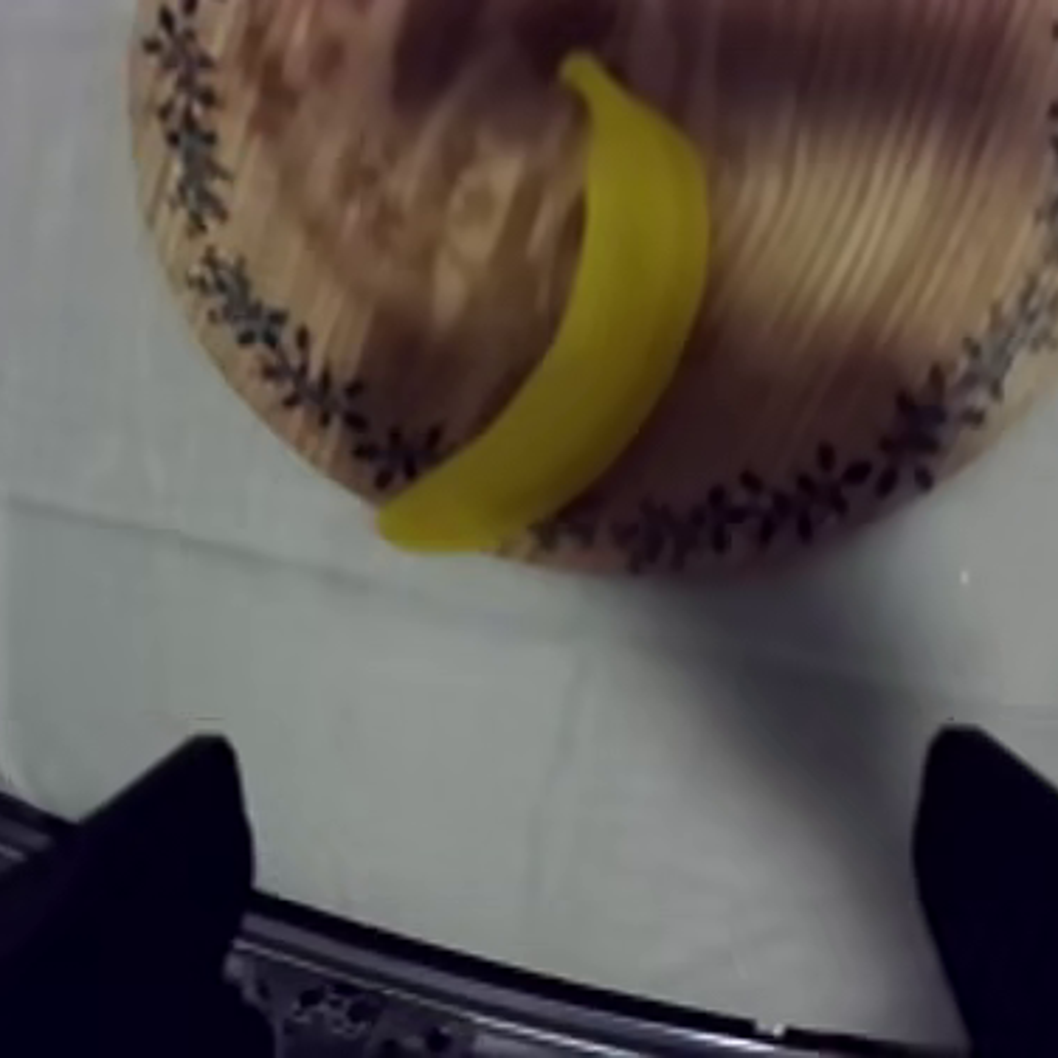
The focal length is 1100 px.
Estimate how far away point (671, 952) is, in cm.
36.5
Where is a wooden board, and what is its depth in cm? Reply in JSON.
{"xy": [924, 130], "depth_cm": 27.8}
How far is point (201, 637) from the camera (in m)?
0.36
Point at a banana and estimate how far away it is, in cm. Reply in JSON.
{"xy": [578, 412], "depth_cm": 27.5}
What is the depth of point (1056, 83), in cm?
26.2
